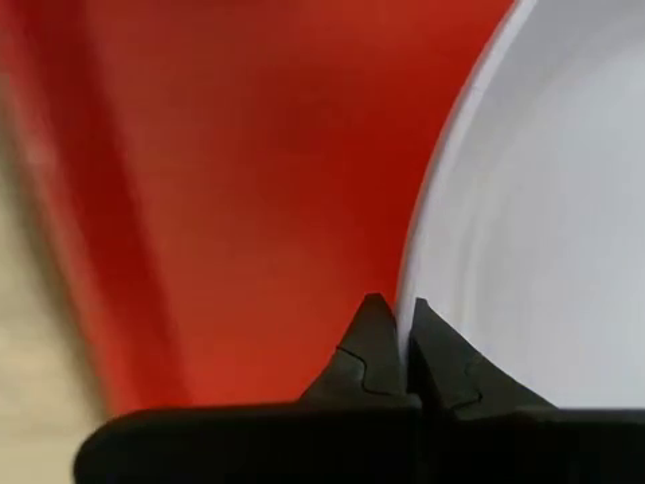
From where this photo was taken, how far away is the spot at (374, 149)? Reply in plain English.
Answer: The depth of the spot at (374, 149) is 16.6 cm.
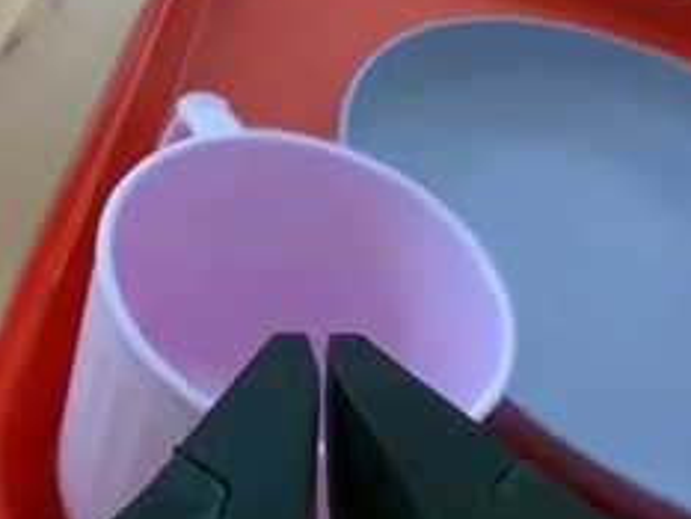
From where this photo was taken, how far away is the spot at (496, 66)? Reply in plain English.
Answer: The depth of the spot at (496, 66) is 41.8 cm.
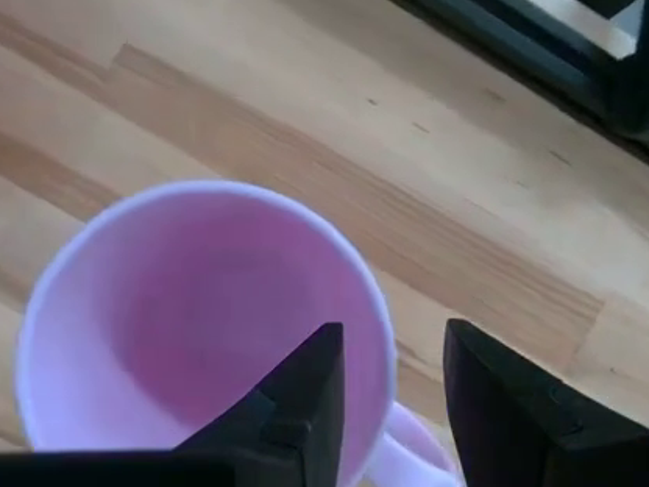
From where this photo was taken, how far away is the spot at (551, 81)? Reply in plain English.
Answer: The depth of the spot at (551, 81) is 20.3 cm.
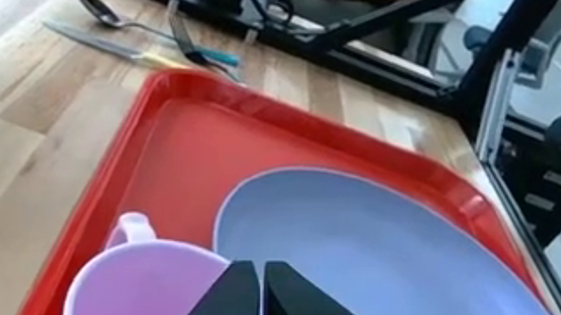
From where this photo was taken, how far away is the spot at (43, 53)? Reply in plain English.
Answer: The depth of the spot at (43, 53) is 51.3 cm.
